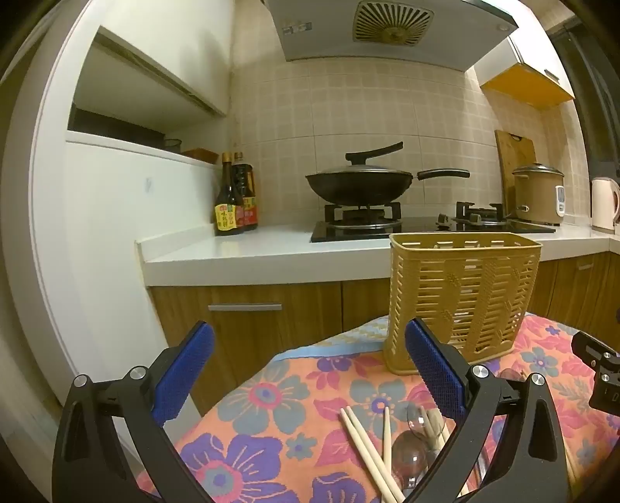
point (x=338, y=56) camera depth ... 775 millimetres
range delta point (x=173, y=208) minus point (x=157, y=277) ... 124 millimetres
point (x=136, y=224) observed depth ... 392 millimetres
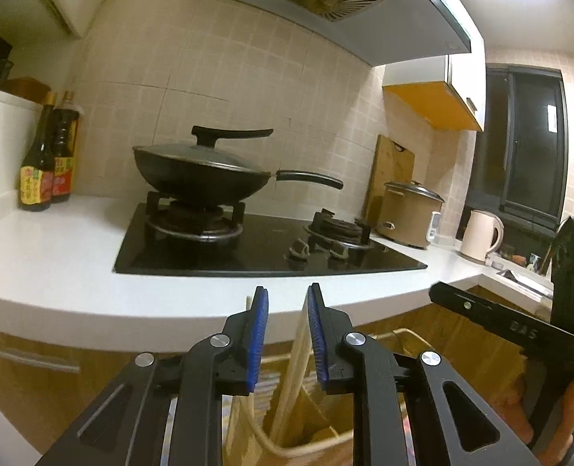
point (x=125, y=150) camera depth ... 608 millimetres
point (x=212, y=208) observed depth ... 519 millimetres
